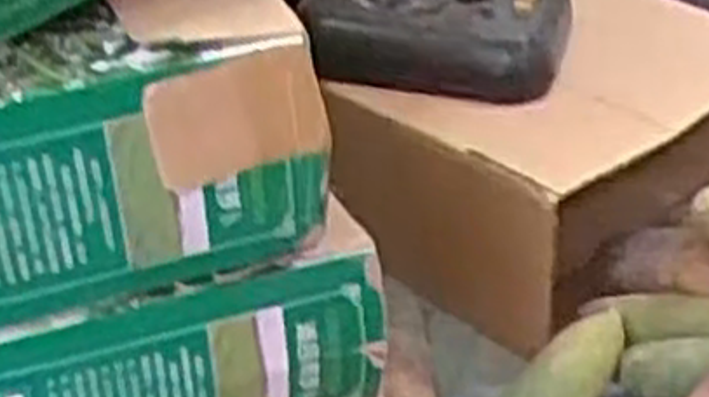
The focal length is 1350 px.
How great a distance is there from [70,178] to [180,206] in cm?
6.5

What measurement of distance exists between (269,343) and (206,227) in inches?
4.04

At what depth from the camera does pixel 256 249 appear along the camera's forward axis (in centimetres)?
78.7

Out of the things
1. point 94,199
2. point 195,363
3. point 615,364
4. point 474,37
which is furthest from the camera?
point 474,37

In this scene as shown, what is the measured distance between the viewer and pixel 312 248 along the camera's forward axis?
805 mm

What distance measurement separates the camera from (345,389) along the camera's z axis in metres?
0.870

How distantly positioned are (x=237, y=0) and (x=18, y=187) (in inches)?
6.68

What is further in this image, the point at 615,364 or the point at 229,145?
the point at 615,364

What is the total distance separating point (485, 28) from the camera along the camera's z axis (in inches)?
47.60

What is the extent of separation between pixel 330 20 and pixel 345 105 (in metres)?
0.077

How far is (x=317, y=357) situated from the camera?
0.845 m

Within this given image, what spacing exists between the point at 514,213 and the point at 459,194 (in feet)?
0.190

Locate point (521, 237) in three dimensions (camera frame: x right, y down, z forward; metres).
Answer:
(0.142, 0.033, 1.144)

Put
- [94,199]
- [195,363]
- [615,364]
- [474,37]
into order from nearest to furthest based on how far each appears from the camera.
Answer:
[94,199]
[195,363]
[615,364]
[474,37]

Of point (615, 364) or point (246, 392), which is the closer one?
point (246, 392)

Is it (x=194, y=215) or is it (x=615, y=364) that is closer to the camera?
(x=194, y=215)

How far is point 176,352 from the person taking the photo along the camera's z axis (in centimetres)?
80.8

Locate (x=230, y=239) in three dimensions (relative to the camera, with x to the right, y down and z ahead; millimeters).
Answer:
(-71, 24, 776)

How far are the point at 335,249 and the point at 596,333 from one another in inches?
13.82

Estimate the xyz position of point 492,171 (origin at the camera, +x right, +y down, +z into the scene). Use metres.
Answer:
(0.112, -0.022, 1.107)

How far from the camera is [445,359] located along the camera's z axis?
1.138 m

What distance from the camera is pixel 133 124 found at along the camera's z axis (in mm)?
713

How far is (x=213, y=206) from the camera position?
0.759m
